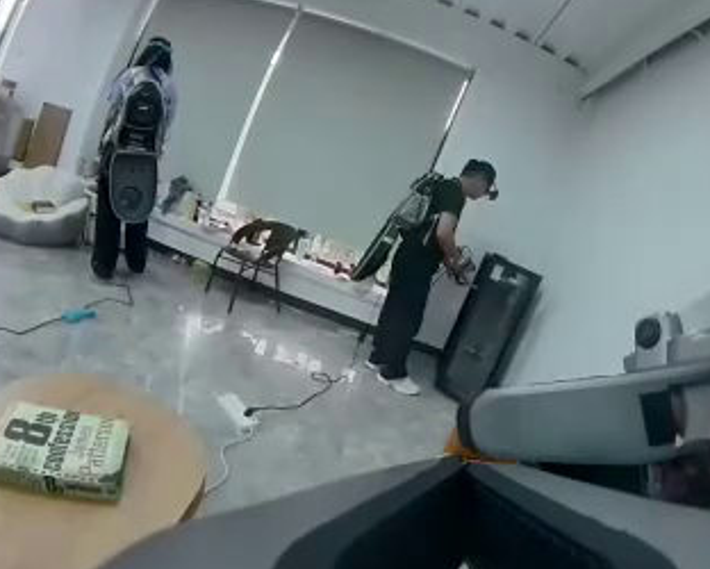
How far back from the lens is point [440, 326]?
302.9 cm
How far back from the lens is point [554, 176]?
259.8 cm
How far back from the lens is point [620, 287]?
143.6 cm
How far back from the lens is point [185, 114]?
319.0 cm
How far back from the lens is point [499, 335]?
214.4 cm
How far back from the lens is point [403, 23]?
263.2 cm
